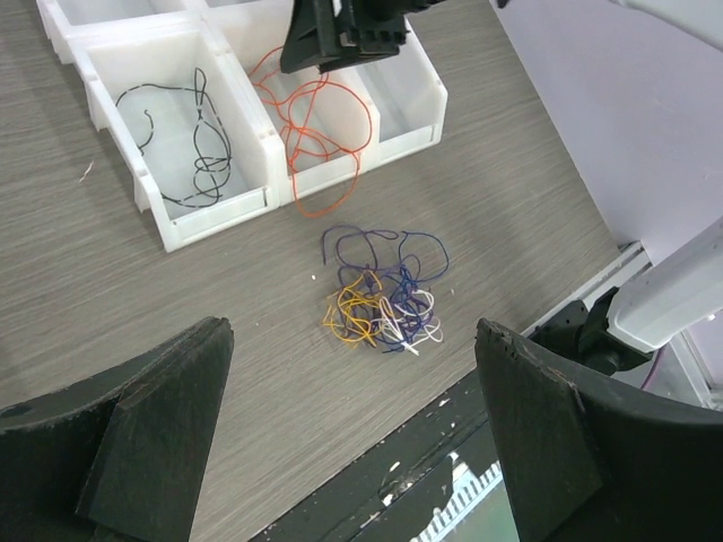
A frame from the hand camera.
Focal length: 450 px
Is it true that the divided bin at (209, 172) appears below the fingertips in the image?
no
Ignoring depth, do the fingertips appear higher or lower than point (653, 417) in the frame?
higher
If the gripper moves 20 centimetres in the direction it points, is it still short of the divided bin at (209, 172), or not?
yes
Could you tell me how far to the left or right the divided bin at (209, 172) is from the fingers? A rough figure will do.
left 15 centimetres
